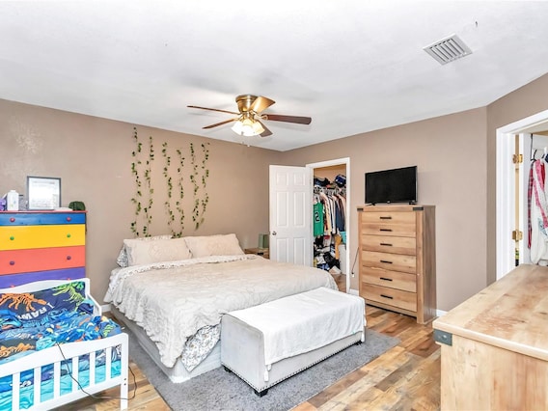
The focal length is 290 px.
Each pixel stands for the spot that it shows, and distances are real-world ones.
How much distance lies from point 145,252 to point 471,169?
398 centimetres

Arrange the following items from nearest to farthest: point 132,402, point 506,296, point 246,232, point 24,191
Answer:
point 506,296 → point 132,402 → point 24,191 → point 246,232

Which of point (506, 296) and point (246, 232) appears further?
point (246, 232)

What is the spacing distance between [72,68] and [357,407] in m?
3.30

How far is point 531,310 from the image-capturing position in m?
1.30

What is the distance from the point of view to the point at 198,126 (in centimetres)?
410

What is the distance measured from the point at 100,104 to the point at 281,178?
2739 mm

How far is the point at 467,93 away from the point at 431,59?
982 millimetres

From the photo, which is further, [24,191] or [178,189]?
[178,189]

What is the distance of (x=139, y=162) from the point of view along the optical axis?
398cm

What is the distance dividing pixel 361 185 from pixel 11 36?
4.12 meters

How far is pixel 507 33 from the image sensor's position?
1929 millimetres

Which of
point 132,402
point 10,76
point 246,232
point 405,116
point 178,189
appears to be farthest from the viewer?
point 246,232

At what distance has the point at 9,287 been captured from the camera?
2.47m

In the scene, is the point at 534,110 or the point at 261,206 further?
the point at 261,206

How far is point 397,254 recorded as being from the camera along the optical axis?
3707 millimetres

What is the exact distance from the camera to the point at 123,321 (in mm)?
3235

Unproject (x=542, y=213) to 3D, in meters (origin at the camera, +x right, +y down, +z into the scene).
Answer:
(2.48, 0.08, 2.80)

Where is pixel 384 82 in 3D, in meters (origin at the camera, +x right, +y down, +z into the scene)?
(0.99, -1.11, 2.66)

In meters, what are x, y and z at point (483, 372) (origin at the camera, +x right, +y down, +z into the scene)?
(0.73, 0.58, 1.05)

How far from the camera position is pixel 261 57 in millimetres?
2162

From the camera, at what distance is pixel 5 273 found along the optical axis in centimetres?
249

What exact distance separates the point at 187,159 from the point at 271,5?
3175mm
